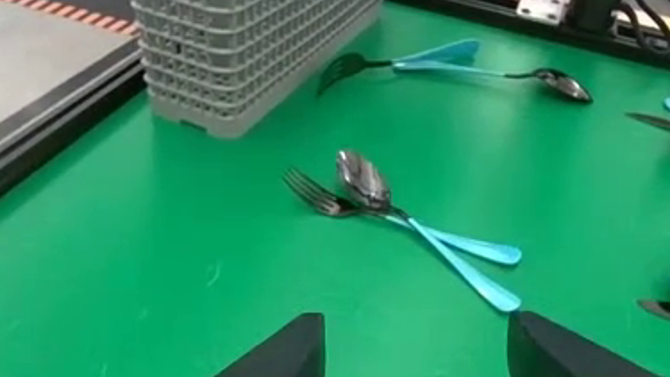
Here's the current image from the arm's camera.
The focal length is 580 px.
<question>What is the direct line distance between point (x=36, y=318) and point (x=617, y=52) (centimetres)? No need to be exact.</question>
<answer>Best guess: 62 centimetres.</answer>
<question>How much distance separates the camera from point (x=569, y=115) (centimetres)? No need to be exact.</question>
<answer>Roughly 54 centimetres from the viewpoint.</answer>
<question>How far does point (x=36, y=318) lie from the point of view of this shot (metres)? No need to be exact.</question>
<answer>Looks like 0.33 metres.</answer>
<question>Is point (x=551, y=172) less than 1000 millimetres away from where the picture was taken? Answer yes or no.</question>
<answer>Yes.</answer>
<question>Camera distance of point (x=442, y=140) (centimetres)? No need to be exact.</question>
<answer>About 50 centimetres.</answer>
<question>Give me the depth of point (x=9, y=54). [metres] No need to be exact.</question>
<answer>2.23 metres or so.</answer>
